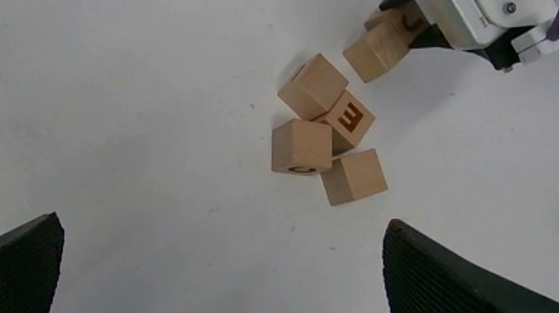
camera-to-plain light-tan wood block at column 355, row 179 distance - 15 in.
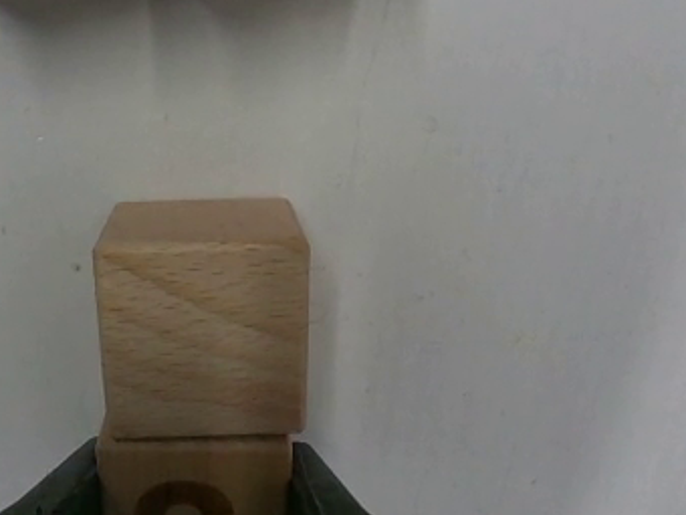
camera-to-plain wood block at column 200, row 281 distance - 4 in.
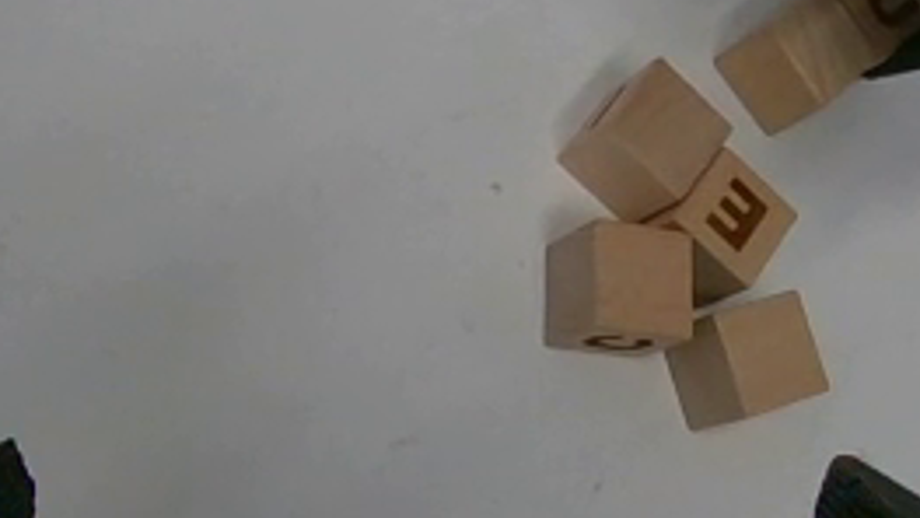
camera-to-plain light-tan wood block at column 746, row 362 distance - 15 in.
